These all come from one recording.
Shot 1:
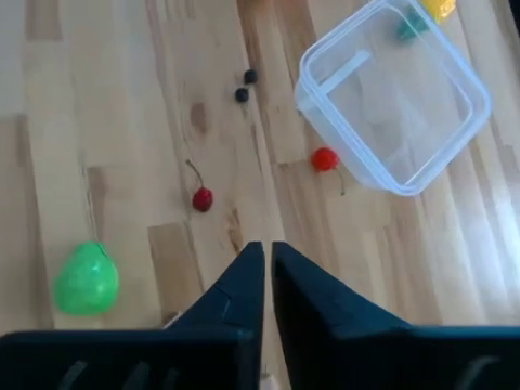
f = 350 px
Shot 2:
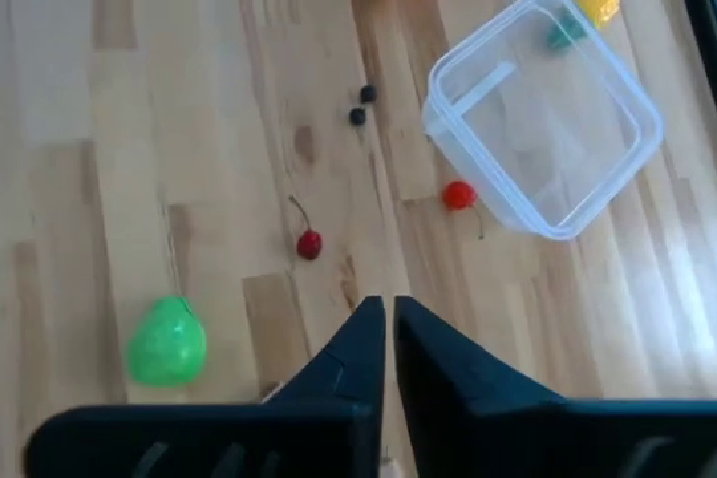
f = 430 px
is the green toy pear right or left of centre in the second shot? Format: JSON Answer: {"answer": "left"}
